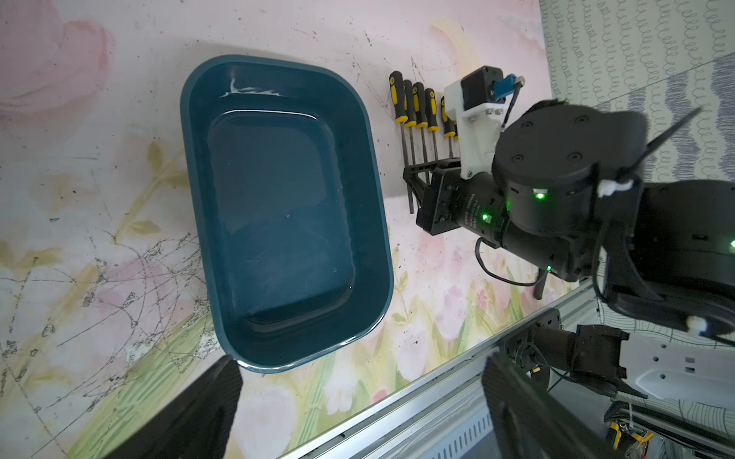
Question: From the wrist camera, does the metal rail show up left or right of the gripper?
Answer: Right

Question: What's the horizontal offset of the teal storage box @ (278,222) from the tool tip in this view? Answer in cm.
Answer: Left by 9.1 cm

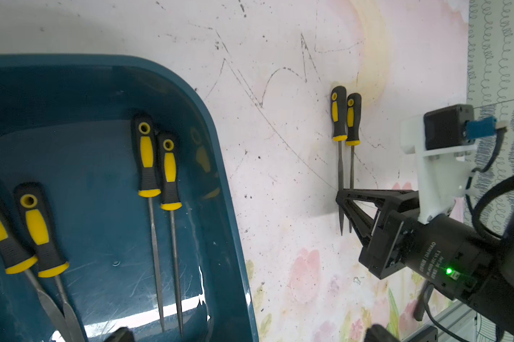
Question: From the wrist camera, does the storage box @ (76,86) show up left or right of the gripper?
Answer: Left

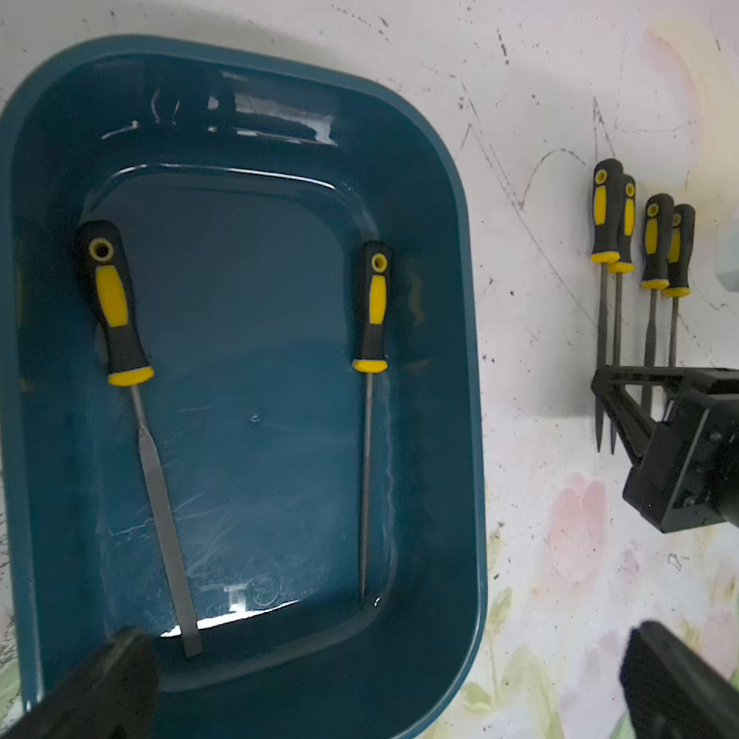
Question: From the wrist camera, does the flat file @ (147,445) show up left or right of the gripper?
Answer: Left

